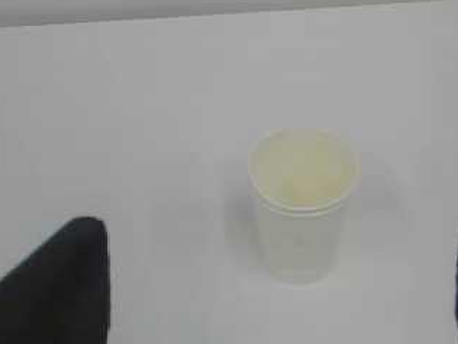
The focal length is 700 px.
Input: For alignment with the cup, is a rightward move of the end effector required? Answer yes or no.
Output: yes
Input: what's the forward distance to the cup from the fingertips along the tool axis
No need to be exact.
Output: 33 cm
